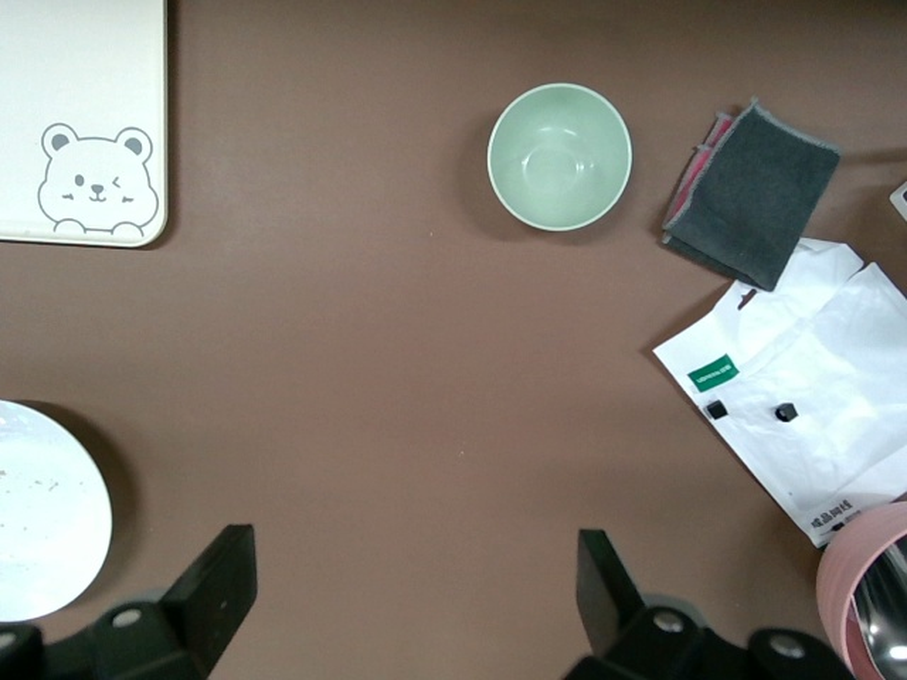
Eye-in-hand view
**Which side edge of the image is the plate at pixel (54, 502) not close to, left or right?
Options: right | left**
right

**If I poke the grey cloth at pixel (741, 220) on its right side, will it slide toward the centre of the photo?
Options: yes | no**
yes

